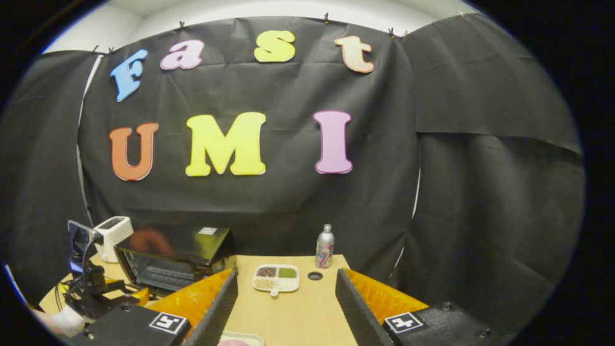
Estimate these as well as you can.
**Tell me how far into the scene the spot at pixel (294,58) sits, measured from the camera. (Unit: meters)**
Estimated at 0.813 meters.

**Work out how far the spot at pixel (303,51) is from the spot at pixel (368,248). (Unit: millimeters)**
Straight line: 1143 millimeters.

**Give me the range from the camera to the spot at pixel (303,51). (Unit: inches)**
Around 32.2 inches.

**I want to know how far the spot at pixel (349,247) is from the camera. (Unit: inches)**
About 34.6 inches.

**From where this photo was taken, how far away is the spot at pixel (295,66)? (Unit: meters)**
0.810 meters, roughly.

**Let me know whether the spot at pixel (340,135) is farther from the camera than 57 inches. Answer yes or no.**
no

